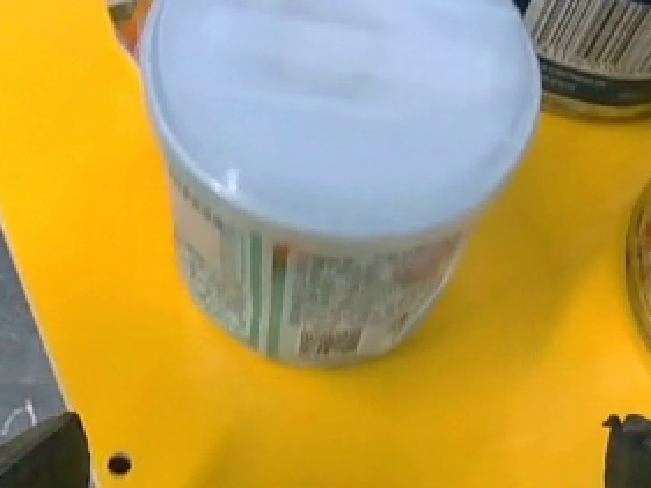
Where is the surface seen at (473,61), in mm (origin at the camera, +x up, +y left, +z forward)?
(31, -25, 157)

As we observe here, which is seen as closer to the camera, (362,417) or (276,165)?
(276,165)

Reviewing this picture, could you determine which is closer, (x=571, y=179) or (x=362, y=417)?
(x=362, y=417)

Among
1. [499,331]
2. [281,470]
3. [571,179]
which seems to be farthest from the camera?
[571,179]

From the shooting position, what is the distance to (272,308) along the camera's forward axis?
0.576ft

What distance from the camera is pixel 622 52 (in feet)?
0.709

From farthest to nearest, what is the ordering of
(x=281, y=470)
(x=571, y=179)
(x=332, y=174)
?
(x=571, y=179) → (x=281, y=470) → (x=332, y=174)

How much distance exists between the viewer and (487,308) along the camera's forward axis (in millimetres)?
213

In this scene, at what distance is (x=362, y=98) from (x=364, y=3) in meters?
0.019

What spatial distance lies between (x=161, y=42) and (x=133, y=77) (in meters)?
0.083

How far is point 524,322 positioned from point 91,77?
12.3cm

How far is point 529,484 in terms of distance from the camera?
0.194 metres

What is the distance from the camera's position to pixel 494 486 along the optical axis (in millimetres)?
193

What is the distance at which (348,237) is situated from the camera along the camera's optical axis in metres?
0.143

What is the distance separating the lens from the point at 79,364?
19.8 centimetres

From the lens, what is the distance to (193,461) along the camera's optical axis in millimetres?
190

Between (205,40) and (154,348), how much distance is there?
0.248 feet

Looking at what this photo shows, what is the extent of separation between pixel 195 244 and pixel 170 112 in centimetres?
3.2

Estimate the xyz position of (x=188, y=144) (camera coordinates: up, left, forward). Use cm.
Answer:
(1.5, 2.2, 14.7)

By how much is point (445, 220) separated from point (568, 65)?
97 millimetres

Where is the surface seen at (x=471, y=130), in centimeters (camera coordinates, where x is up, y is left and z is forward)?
(1.8, -2.4, 15.0)

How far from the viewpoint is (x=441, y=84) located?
15.4 cm

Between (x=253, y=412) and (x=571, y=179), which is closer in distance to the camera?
(x=253, y=412)
